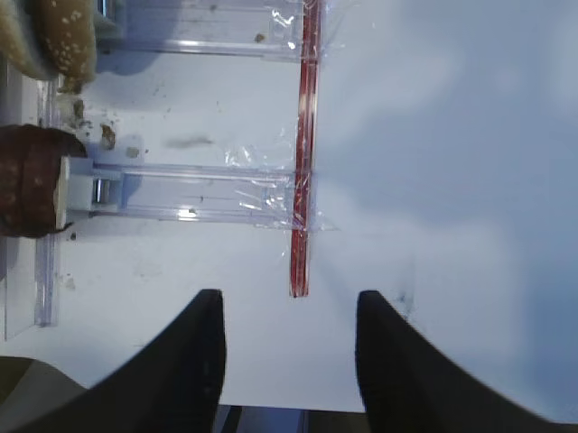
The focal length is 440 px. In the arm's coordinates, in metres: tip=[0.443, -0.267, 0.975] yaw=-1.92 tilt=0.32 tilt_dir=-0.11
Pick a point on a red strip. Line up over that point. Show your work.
Red strip: pixel (303, 171)
Where the gripper would land: (309, 237)
Error right in the picture ≈ -0.004 m
Error up in the picture ≈ 0.042 m
Picture right, in the arm's axes = (cos(yaw), sin(yaw)) = (cos(-1.92), sin(-1.92)) = (-0.342, -0.940)
Picture up, in the arm's axes = (-sin(yaw), cos(yaw)) = (0.940, -0.342)
Move = error right * picture right + error up * picture up = -0.004 * (-0.342, -0.940) + 0.042 * (0.940, -0.342) = (0.041, -0.011) m
New position = tip + move = (0.443, -0.267) + (0.041, -0.011) = (0.484, -0.278) m
Length of the move = sqrt(0.041^2 + (-0.011)^2) = 0.042 m
Lined up before the move (within 0.02 m)? 0.042 >= 0.02, so no
